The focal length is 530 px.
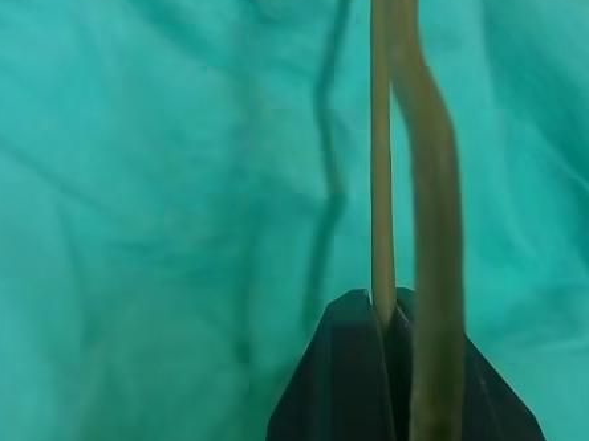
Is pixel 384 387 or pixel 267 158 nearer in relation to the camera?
pixel 384 387

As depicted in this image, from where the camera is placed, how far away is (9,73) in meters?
0.150

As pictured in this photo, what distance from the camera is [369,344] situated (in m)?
0.072

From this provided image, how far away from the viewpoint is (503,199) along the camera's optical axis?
0.139 meters

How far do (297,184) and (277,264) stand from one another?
2.2 cm

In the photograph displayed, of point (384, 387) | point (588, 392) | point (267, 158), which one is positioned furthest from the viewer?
point (267, 158)

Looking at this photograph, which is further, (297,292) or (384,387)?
(297,292)

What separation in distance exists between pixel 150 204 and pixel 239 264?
28mm

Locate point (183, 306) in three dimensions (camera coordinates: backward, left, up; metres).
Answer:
(-0.127, 0.026, -0.021)

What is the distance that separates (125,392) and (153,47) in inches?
3.83

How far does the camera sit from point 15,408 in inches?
4.46

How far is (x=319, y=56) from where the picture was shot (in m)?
0.155

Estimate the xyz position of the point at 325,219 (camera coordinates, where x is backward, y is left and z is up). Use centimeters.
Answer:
(-13.3, -0.8, 0.0)

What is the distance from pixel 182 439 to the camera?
110 mm

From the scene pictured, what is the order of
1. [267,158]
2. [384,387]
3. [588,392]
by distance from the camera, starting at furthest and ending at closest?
1. [267,158]
2. [588,392]
3. [384,387]

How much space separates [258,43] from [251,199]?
0.054 metres

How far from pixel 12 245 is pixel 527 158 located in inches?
5.41

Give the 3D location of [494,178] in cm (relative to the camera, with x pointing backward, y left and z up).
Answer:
(-14.0, -5.5, 1.2)

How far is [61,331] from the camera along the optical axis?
12.1cm

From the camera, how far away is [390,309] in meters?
0.085

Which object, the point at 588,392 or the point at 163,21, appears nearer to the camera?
the point at 588,392

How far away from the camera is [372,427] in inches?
2.36
